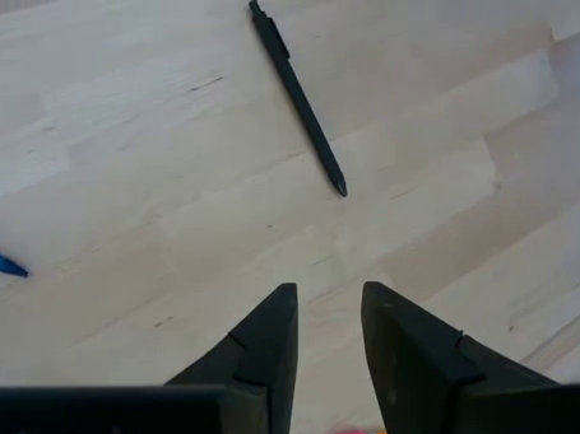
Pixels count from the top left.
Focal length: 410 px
Q: is it lined up with the black pen located at (264,23) within 0.05 meters or not
A: no
Q: What's the camera's distance to the black pen located at (264,23)? A rough figure will do.
A: About 0.28 meters.
